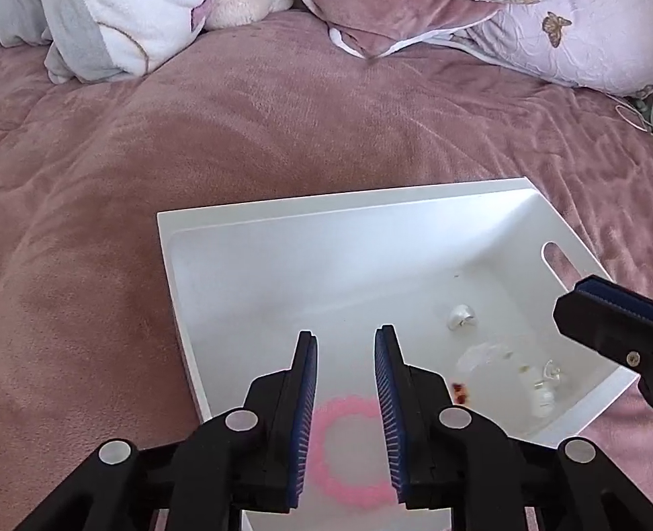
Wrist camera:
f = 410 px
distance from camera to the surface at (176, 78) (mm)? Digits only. 399
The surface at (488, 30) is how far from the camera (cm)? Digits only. 60.3
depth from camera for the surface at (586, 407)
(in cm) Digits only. 18.1
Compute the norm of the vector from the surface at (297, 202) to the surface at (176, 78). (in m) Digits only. 0.283
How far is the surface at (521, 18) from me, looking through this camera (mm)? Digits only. 552
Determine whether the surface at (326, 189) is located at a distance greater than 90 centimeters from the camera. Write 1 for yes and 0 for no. 0
